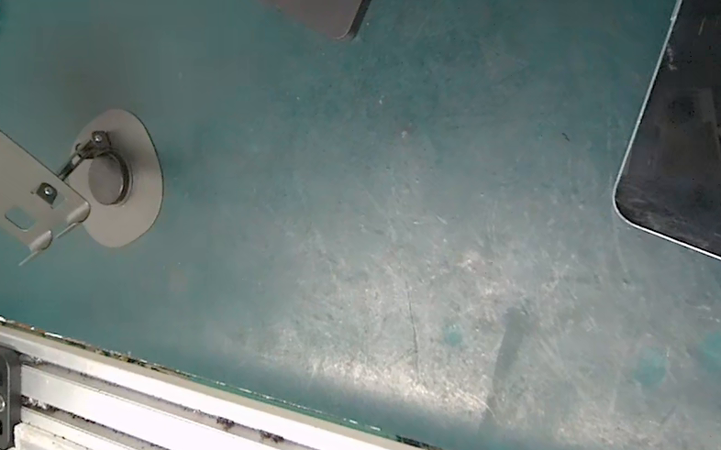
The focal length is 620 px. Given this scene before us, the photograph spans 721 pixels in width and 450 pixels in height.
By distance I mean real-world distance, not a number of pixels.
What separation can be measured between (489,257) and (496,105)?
6.8 cm

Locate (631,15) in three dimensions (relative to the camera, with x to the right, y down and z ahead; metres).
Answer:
(0.115, -0.085, 0.262)

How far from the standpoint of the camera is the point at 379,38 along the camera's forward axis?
0.311m

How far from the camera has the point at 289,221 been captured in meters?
0.348

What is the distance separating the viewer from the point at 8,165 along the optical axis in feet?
1.065

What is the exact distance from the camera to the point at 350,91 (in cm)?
32.2

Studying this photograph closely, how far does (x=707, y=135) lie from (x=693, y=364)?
89mm

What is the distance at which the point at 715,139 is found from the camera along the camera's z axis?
0.250 m

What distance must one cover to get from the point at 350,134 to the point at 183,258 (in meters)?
0.137

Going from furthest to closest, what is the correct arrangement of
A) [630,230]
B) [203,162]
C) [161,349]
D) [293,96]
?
[161,349], [203,162], [293,96], [630,230]

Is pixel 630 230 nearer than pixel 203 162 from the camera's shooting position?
Yes

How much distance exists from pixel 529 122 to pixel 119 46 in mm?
266

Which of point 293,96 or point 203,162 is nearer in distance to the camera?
point 293,96

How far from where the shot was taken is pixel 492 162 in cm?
29.5

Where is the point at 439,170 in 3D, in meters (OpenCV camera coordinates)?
(0.039, -0.027, 0.307)

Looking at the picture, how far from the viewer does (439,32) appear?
297 millimetres

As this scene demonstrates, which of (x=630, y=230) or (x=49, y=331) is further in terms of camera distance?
(x=49, y=331)

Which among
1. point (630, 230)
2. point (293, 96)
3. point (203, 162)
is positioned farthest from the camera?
point (203, 162)

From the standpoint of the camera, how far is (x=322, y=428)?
1.166 ft

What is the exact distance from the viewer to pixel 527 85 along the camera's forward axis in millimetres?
284

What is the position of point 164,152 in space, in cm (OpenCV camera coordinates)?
(-12.3, -4.4, 38.2)

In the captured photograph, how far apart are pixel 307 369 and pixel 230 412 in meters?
0.064

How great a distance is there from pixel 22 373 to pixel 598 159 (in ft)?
1.398
